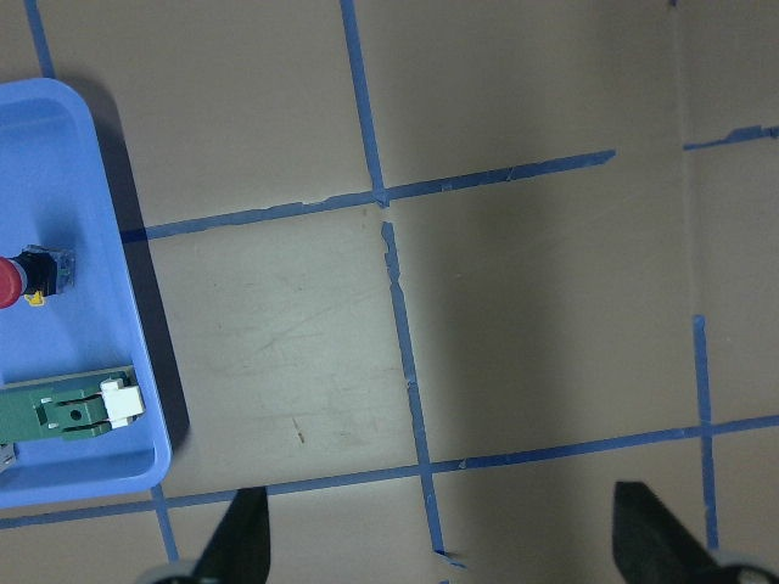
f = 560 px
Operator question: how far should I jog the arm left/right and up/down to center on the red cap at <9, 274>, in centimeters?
left 28.2, up 4.5

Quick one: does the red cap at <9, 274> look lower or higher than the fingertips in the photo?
higher

